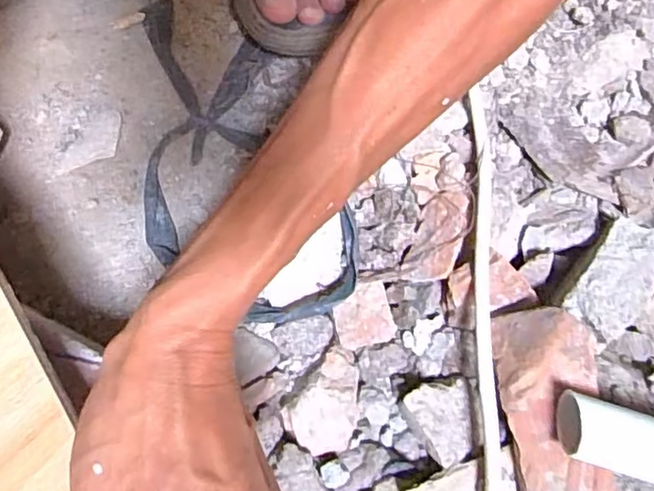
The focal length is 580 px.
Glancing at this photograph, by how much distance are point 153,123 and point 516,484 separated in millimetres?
327

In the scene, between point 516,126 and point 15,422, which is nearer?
point 15,422

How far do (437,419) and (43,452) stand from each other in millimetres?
207

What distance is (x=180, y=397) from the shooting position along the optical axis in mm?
221

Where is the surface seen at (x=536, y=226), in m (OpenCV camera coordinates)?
(0.141, -0.014, 0.388)

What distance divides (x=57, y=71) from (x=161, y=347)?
0.965ft

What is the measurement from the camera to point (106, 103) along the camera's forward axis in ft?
1.367

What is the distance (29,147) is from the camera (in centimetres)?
40.7

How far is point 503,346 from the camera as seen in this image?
36.4 cm

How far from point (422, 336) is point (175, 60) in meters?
0.267

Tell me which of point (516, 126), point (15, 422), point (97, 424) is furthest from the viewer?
point (516, 126)

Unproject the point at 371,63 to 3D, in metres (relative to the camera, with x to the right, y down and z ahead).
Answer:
(0.018, -0.076, 0.231)

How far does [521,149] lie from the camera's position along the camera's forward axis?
0.405 meters

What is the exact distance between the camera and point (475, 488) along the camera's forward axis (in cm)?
34.5

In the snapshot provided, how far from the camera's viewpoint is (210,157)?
40.8 centimetres

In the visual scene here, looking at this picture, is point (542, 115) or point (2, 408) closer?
point (2, 408)

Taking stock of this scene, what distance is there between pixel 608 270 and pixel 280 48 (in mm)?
263

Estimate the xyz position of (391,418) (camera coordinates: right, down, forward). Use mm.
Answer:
(41, 104, 379)

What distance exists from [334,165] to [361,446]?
204 millimetres

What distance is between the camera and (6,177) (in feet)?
1.309

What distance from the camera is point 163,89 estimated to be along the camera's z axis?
418 millimetres

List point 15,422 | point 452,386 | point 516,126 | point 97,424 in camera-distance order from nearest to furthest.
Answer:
point 97,424, point 15,422, point 452,386, point 516,126

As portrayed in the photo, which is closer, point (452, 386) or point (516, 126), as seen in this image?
point (452, 386)
